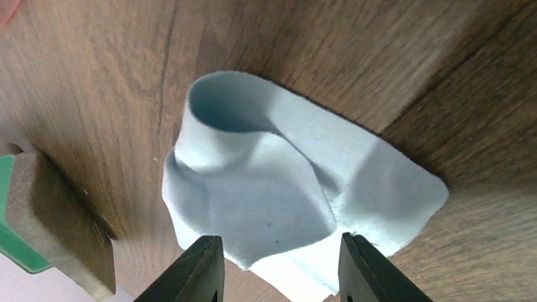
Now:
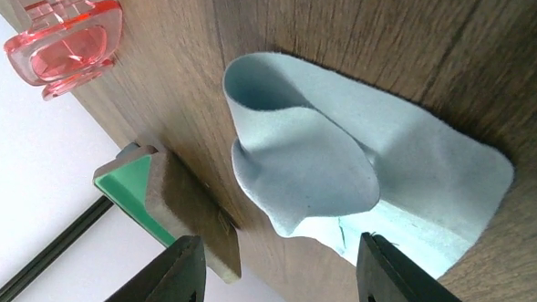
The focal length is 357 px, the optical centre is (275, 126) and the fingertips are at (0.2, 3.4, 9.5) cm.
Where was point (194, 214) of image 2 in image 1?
[67, 226]
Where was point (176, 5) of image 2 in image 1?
out of view
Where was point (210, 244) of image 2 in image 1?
[84, 257]
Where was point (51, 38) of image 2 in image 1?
out of view
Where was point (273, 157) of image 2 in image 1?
[221, 177]
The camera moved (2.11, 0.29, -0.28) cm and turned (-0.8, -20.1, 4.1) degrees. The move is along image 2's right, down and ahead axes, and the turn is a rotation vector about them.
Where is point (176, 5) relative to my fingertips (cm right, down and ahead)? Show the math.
Same point in image 1: out of view, so can't triangulate
Depth by eye ≈ 10.9 cm
Right of the camera = (x − centre x) × depth / focal length = (176 − 275) × 10.9 / 357 = -3.0 cm
Down from the camera = (y − centre y) × depth / focal length = (5 − 126) × 10.9 / 357 = -3.7 cm
From the fingertips = (right, down, depth) − fingertips = (-3.0, -3.7, 10.9) − (0.2, 3.4, 9.5) = (-3.2, -7.1, 1.4) cm
Is that point where the fingertips would close? no
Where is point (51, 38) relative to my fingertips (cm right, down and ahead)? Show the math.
Same point in image 1: out of view, so can't triangulate
Depth by eye ≈ 13.4 cm
Right of the camera = (x − centre x) × depth / focal length = (51 − 275) × 13.4 / 357 = -8.4 cm
Down from the camera = (y − centre y) × depth / focal length = (38 − 126) × 13.4 / 357 = -3.3 cm
From the fingertips = (right, down, depth) − fingertips = (-8.4, -3.3, 13.4) − (0.2, 3.4, 9.5) = (-8.6, -6.7, 3.9) cm
Is that point where the fingertips would close? no
